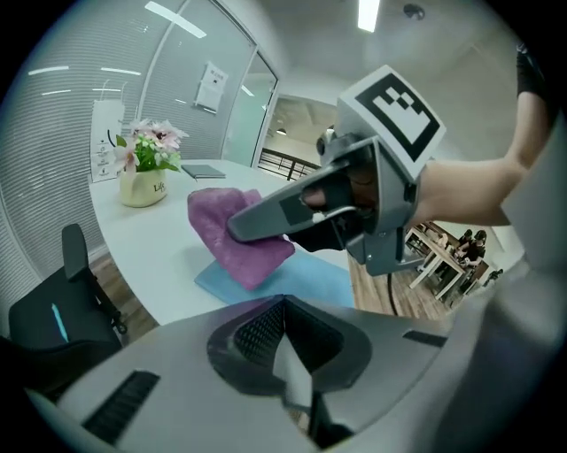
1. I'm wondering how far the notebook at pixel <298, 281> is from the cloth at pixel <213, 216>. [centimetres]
14.3
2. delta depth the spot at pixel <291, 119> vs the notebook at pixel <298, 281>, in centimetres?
308.8
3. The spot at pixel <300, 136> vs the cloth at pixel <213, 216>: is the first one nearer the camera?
no
